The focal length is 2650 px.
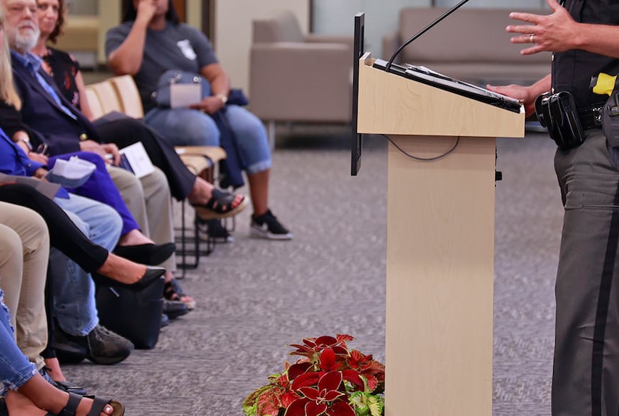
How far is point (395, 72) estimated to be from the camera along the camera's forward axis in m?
5.98

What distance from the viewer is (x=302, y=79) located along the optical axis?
2124 cm

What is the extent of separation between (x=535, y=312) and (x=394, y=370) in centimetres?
442

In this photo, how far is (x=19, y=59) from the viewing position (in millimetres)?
10688

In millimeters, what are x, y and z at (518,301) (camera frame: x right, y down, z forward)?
(856, 382, 10937)

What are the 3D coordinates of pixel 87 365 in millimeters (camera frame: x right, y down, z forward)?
(-756, 537, 9039)

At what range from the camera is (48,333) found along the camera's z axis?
8.28 meters

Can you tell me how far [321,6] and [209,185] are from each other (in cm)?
1308

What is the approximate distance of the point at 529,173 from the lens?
1912cm

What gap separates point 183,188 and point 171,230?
0.34 meters

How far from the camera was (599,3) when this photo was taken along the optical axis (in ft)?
20.0

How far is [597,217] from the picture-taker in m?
6.07

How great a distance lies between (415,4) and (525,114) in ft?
61.9

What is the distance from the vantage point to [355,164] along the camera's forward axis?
20.3 ft

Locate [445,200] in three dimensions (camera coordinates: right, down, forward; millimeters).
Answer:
(312, -18, 6095)

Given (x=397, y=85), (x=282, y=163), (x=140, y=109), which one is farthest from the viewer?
(x=282, y=163)

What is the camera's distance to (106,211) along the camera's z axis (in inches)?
368

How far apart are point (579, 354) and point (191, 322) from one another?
14.2ft

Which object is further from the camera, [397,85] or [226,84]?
[226,84]

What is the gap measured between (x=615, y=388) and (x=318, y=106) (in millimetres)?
15231

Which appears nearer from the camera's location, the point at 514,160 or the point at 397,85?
the point at 397,85

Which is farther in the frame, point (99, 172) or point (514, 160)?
point (514, 160)

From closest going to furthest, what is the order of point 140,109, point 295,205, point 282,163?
1. point 140,109
2. point 295,205
3. point 282,163
